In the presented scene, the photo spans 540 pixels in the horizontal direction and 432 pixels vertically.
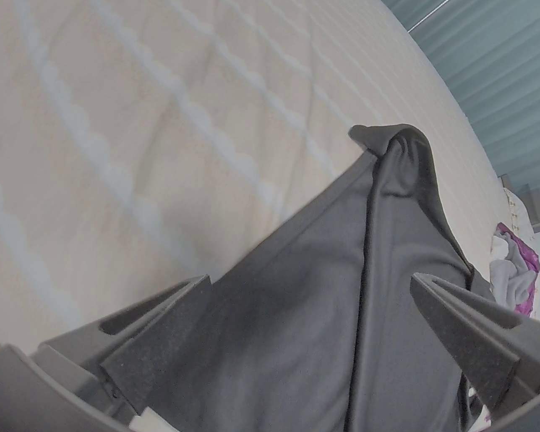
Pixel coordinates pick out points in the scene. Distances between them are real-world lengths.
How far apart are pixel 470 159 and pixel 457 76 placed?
855 millimetres

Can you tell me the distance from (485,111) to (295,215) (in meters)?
1.65

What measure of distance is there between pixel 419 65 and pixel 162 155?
2.907ft

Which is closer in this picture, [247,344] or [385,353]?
[247,344]

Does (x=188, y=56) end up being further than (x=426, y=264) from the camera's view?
No

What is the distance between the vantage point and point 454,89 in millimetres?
911

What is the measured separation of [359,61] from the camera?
30.5 cm

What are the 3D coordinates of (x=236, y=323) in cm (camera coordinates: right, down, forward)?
(-2.3, 7.1, 14.2)

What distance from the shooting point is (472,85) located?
2.671 feet

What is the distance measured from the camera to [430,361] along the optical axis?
8.57 inches

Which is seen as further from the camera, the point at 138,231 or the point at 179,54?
the point at 179,54

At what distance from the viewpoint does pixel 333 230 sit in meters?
0.19

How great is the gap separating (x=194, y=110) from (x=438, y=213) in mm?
340

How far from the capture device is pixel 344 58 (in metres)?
0.28

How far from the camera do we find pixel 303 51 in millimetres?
235

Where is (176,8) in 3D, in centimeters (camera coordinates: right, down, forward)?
(-11.3, -20.9, 16.1)

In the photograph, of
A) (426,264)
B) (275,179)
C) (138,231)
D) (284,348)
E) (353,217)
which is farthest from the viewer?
(426,264)

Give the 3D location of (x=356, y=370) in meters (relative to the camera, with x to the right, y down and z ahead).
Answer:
(0.070, 0.144, 0.169)

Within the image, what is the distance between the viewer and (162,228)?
0.448ft

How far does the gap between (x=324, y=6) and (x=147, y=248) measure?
0.53 meters

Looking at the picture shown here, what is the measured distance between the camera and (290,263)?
16.6cm

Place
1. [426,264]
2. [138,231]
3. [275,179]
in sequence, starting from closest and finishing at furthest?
[138,231] → [275,179] → [426,264]

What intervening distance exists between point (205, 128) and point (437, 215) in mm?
327
